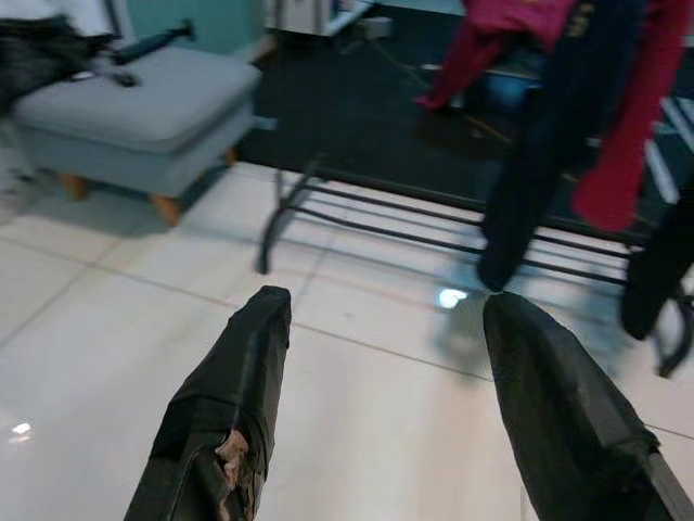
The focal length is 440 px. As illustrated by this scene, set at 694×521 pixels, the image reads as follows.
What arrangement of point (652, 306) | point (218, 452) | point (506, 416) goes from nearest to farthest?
point (218, 452) < point (506, 416) < point (652, 306)

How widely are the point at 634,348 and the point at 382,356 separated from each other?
0.595 metres

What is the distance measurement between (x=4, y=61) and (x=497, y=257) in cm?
117.1

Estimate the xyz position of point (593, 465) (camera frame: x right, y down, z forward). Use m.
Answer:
(0.036, 0.031, 0.065)

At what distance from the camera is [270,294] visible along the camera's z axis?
11.0 cm

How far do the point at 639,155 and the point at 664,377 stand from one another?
0.560 m

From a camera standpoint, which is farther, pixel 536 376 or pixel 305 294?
pixel 305 294

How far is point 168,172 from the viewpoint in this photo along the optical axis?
105.6 cm

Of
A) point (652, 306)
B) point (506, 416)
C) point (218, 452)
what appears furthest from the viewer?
point (652, 306)

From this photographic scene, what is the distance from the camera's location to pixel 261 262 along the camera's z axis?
1100 millimetres

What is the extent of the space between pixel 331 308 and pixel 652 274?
67.1 centimetres

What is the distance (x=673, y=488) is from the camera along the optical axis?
63 millimetres

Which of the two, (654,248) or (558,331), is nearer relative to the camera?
(558,331)

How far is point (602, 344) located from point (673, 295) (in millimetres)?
225

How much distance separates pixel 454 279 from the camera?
3.734 feet

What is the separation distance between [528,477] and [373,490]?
0.777 metres

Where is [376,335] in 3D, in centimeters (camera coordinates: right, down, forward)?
(6.4, 18.2, 99.4)

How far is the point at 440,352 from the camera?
97.3 cm

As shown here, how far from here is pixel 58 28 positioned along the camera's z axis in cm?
107.0

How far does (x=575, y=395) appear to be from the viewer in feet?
0.222

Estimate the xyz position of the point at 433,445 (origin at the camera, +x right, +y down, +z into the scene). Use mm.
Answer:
(160, 359, 826)

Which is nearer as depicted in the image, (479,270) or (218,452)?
(218,452)

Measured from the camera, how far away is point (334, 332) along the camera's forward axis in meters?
0.992
